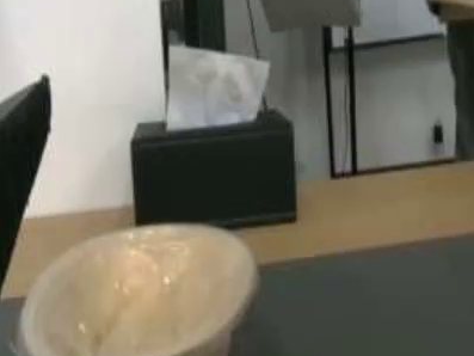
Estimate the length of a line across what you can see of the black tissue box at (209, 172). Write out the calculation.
Actual span ≈ 19.7 cm
Edge pixels: (133, 178), (295, 166)
Apparent span = √((295 − 133)² + (178 − 166)²) = 162 px
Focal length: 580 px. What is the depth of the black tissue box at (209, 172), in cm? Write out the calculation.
Depth = focal length × actual span ÷ apparent span = 580 × 19.7 ÷ 162 = 70.5 cm
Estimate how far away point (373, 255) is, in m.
0.59
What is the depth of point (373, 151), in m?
3.09
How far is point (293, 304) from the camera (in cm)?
51.4
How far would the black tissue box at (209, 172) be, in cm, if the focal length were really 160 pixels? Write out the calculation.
Depth = focal length × actual span ÷ apparent span = 160 × 19.7 ÷ 162 = 19.5 cm
